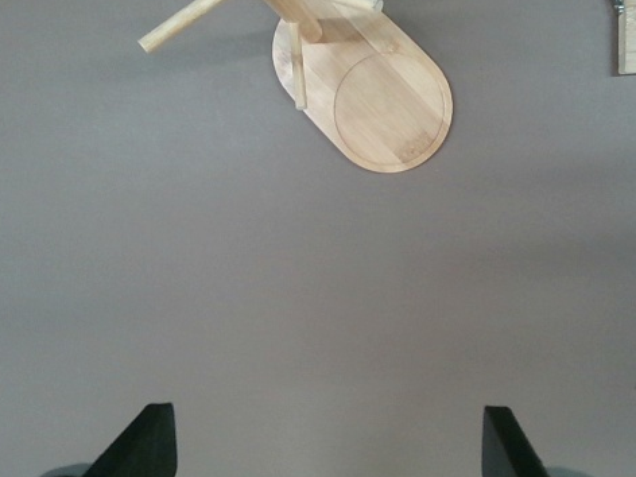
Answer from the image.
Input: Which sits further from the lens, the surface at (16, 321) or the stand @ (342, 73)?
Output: The surface at (16, 321) is the more distant one.
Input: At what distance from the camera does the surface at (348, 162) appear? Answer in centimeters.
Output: About 59.1 centimeters from the camera.
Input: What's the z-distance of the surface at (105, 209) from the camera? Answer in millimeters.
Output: It's roughly 642 millimeters from the lens.
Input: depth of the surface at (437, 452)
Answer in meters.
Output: That's 0.645 meters.
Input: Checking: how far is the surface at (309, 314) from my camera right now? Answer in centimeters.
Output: Somewhere near 63.3 centimeters.
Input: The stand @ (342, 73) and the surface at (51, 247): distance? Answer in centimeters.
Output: Somewhere around 40.9 centimeters.
